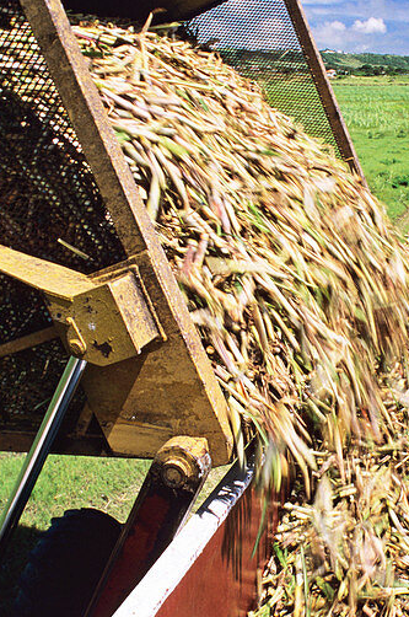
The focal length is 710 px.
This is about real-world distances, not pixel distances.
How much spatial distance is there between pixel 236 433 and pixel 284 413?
0.27m

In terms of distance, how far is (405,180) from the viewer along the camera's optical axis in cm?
1668

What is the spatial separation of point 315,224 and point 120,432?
1.15m

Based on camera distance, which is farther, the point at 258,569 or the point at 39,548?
the point at 39,548

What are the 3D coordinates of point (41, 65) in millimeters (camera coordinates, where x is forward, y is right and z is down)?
(2054, -447, -676)

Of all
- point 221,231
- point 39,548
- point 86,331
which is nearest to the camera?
point 86,331

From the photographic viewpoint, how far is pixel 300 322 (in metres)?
2.30

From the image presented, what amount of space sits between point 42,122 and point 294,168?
3.71 ft

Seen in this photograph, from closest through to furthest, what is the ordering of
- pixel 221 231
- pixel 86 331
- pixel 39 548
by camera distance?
pixel 86 331, pixel 221 231, pixel 39 548

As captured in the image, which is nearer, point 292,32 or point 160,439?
point 160,439

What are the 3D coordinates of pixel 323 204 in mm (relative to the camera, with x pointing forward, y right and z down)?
(2868, 493, -425)

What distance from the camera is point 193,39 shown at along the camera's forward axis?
136 inches

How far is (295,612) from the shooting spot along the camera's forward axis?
7.17 feet

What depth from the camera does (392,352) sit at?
2.98 metres

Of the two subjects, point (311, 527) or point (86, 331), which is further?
point (311, 527)

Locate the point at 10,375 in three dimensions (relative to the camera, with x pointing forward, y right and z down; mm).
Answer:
(2291, -595, 210)

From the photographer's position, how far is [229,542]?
2049 millimetres

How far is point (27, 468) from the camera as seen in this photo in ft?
6.41

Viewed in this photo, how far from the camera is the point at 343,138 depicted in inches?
141

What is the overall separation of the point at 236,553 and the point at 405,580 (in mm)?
578

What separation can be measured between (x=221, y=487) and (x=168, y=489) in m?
0.18

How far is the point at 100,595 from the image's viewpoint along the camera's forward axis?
85.2 inches

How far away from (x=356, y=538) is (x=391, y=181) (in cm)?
1526
